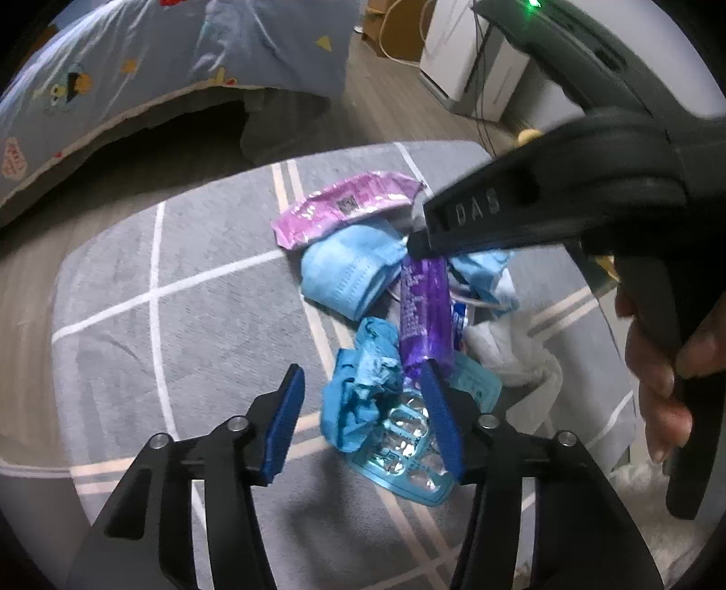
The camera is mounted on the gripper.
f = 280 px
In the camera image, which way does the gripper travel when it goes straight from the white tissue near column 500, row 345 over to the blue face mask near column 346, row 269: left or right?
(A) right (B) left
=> (B) left
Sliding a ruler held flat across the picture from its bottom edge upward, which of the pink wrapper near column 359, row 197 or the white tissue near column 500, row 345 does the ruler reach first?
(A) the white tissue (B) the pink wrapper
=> (A) the white tissue
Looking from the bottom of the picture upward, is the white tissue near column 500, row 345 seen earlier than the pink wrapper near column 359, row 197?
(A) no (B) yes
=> (B) yes
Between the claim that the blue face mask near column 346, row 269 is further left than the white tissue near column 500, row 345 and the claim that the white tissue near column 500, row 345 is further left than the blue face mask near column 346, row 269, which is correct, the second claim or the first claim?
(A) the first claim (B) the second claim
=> (A) the first claim
